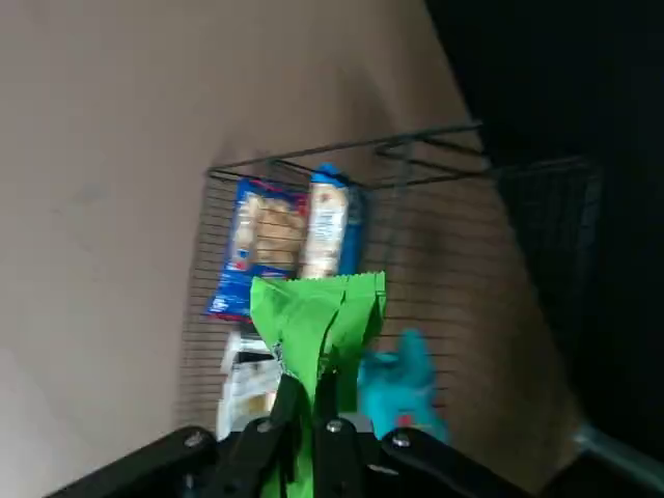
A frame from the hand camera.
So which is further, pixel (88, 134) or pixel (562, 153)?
Pixel (562, 153)

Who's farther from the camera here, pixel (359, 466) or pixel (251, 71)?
Pixel (251, 71)

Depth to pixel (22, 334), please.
49.6 cm

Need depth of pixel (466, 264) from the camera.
72.6 cm

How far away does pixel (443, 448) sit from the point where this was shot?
9.9 cm

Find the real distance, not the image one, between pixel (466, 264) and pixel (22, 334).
67.3 cm

